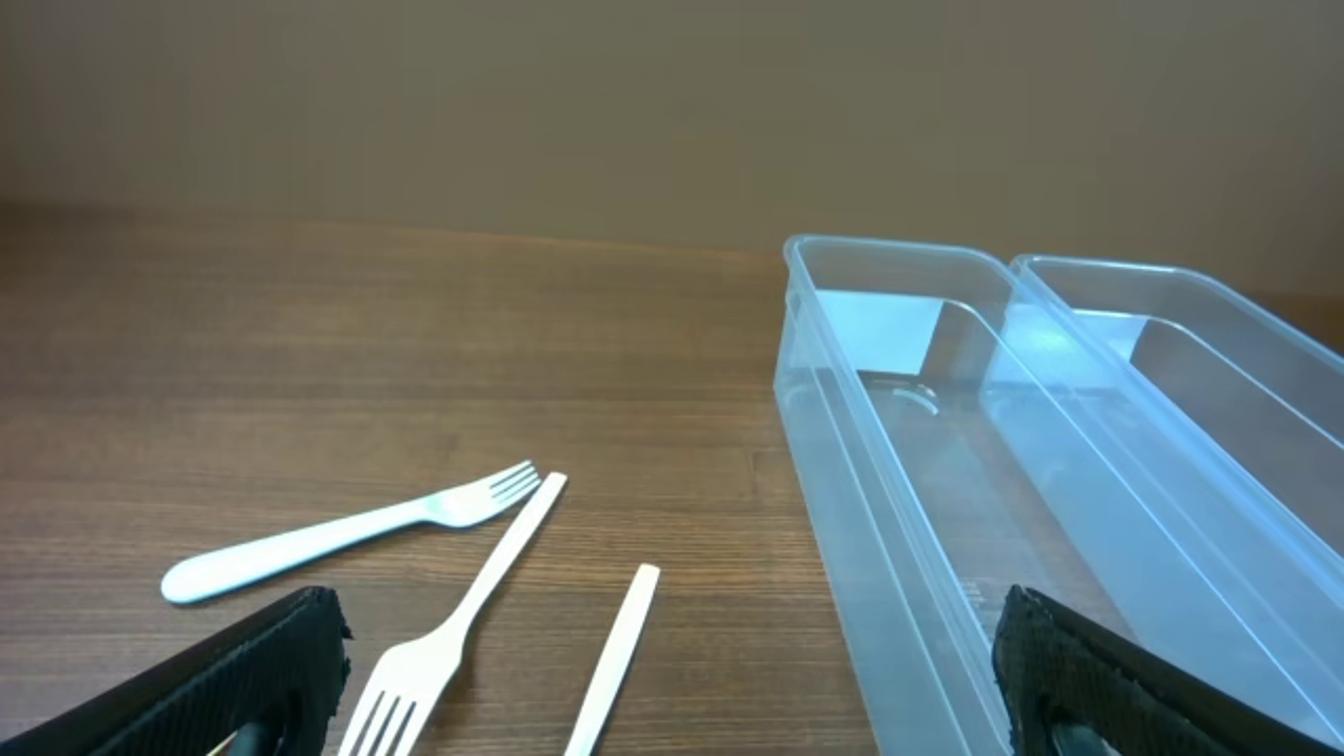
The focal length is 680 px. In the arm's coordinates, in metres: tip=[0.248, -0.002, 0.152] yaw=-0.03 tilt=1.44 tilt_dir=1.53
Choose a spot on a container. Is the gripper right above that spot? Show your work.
Container: pixel (969, 410)
Where the gripper would land: below the picture
Gap right in the picture ≈ 0.209 m
Gap up in the picture ≈ 0.294 m
Picture right, in the arm's axes = (cos(yaw), sin(yaw)) = (cos(-0.03), sin(-0.03)) = (1.000, -0.030)
Picture up, in the arm's axes = (-sin(yaw), cos(yaw)) = (0.030, 1.000)
Move = gap right × picture right + gap up × picture up = 0.209 × (1.000, -0.030) + 0.294 × (0.030, 1.000) = (0.218, 0.288) m
Target = tip + move = (0.248, -0.002) + (0.218, 0.288) = (0.466, 0.286) m
Distance to move = √(0.218² + 0.288²) = 0.361 m
Lined up (within 0.02 m)? 0.361 ≥ 0.02, so no
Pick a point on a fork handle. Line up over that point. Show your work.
Fork handle: pixel (221, 570)
Where the gripper would land: below the picture
Gap right in the picture ≈ -0.172 m
Gap up in the picture ≈ 0.129 m
Picture right, in the arm's axes = (cos(yaw), sin(yaw)) = (cos(-0.03), sin(-0.03)) = (1.000, -0.030)
Picture up, in the arm's axes = (-sin(yaw), cos(yaw)) = (0.030, 1.000)
Move = gap right × picture right + gap up × picture up = -0.172 × (1.000, -0.030) + 0.129 × (0.030, 1.000) = (-0.168, 0.134) m
Target = tip + move = (0.248, -0.002) + (-0.168, 0.134) = (0.080, 0.132) m
Distance to move = √((-0.168)² + 0.134²) = 0.215 m
Lined up to begin with (within 0.02 m)? 0.215 ≥ 0.02, so no
